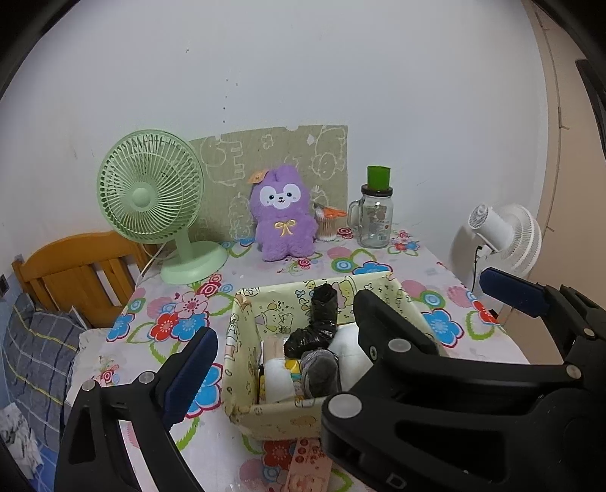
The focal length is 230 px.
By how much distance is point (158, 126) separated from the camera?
44.7 cm

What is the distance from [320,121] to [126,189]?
449 mm

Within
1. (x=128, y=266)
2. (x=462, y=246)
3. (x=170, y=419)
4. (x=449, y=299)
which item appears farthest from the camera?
(x=462, y=246)

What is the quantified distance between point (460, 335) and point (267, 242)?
15.97 inches

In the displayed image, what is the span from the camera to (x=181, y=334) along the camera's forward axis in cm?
32.0

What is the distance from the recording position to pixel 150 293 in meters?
0.42

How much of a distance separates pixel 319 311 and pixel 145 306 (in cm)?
36.5

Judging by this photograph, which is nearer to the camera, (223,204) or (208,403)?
(208,403)

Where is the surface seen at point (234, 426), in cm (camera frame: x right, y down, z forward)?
(-7.8, 19.9, 19.4)

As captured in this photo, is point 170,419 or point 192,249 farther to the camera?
point 192,249

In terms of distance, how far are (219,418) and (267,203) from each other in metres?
0.41

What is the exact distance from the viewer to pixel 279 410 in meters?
0.13

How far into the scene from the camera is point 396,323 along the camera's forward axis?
0.07 meters

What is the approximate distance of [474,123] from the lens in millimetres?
541

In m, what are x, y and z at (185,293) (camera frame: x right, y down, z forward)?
(-0.235, 0.091, 0.416)

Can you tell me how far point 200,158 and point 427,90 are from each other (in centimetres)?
64.7

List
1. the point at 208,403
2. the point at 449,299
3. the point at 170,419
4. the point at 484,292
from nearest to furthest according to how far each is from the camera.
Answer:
the point at 170,419, the point at 484,292, the point at 208,403, the point at 449,299

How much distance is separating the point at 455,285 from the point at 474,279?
14.63 inches

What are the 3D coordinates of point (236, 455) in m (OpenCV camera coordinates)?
(-0.071, 0.215, 0.161)

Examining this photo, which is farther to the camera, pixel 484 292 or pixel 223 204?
pixel 223 204

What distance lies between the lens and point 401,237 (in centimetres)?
57.6

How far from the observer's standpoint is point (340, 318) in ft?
0.95

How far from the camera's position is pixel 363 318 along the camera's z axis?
91 mm
